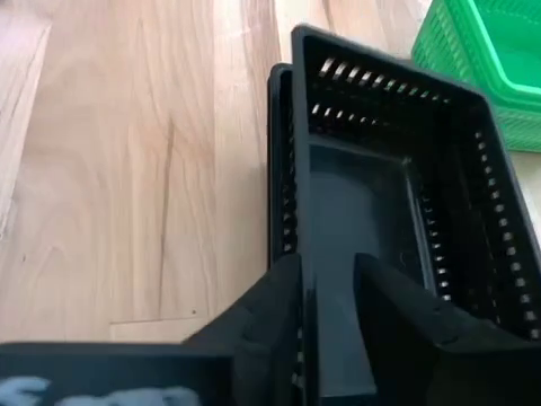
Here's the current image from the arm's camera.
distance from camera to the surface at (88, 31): 0.220 meters
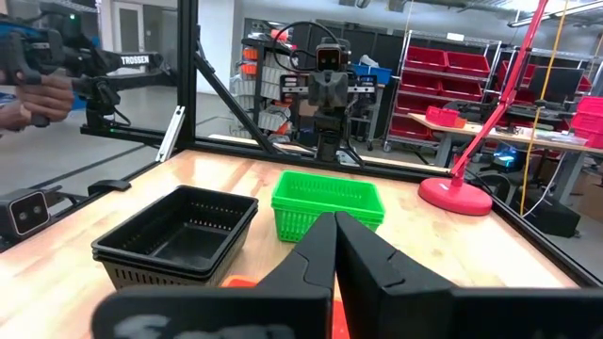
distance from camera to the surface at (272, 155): 0.748 meters
